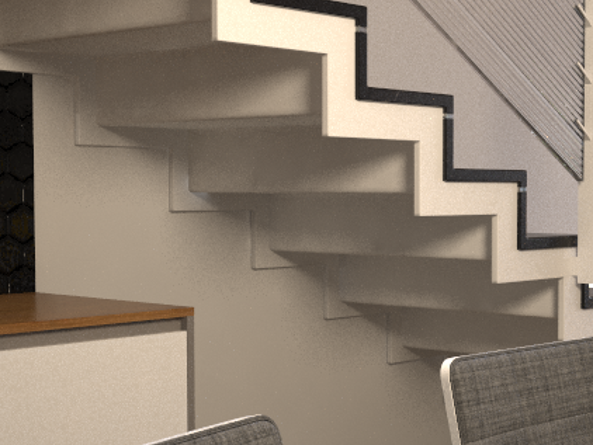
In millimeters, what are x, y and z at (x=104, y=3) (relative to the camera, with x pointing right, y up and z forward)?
(-400, 463, 2723)

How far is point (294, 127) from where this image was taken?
3161 mm

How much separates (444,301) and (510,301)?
238 mm

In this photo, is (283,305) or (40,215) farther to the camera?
(283,305)

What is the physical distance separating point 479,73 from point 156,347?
0.97 meters

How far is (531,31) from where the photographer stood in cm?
300

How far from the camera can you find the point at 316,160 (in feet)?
10.2

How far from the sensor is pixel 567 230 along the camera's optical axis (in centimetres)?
480

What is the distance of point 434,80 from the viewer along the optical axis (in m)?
4.22

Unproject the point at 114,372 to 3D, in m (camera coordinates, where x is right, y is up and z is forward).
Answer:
(-0.36, -0.31, 2.59)

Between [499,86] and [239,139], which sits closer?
[499,86]

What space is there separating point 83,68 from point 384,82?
1.15 metres

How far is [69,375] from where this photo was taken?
2512mm

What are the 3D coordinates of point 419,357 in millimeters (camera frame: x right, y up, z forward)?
(412, -453, 4154)

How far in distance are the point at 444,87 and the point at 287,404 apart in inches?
49.1

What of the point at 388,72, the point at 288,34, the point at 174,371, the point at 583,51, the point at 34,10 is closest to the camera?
the point at 288,34

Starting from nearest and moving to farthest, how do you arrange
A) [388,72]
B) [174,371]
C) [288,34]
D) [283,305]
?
1. [288,34]
2. [174,371]
3. [283,305]
4. [388,72]

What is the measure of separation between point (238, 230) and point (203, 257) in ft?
0.48

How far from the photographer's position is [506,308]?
11.2 feet

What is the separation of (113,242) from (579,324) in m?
1.25

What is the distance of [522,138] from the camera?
4.58m

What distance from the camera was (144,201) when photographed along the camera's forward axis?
3.39 metres

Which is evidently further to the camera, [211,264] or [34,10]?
[211,264]
